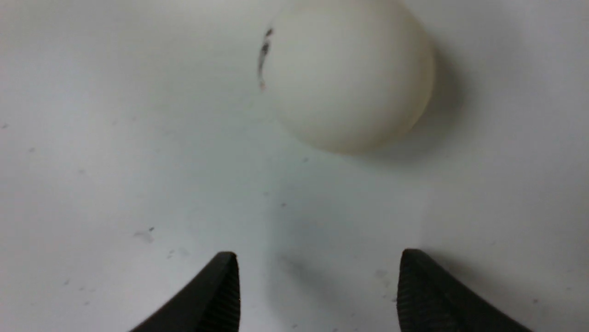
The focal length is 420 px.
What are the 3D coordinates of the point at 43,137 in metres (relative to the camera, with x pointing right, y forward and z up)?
(-0.089, 0.144, 0.012)

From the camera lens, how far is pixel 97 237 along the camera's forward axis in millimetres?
150

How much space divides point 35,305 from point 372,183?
14.0 cm

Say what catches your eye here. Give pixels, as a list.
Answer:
- ball (349, 73)

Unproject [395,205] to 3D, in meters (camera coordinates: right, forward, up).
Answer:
(0.028, 0.127, -0.010)

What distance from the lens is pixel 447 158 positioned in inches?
4.77

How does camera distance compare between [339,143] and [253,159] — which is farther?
[253,159]

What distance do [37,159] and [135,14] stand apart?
0.063 m

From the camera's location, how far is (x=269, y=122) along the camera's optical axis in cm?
12.8

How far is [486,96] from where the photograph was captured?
0.115 metres

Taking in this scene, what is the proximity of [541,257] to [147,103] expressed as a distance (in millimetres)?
129

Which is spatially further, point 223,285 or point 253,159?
point 253,159

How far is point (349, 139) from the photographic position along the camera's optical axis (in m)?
0.096

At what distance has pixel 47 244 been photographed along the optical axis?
0.509ft

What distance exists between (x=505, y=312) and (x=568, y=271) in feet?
0.071

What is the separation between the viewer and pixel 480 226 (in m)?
0.124

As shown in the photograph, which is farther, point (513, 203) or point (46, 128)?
point (46, 128)

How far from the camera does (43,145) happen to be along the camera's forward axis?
14.5 cm
